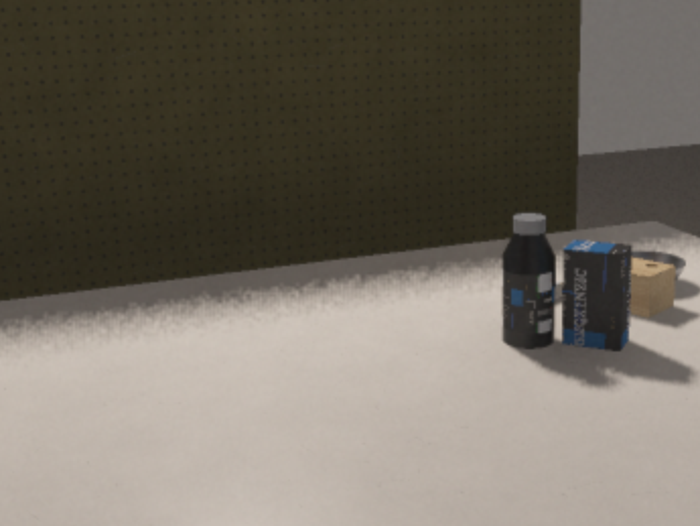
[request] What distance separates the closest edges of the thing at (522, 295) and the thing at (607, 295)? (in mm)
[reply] 8mm
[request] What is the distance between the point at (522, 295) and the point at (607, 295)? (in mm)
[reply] 77mm
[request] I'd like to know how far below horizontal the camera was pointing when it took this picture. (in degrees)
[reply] 16 degrees
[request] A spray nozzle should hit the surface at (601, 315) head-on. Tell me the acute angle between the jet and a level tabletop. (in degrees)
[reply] 0 degrees
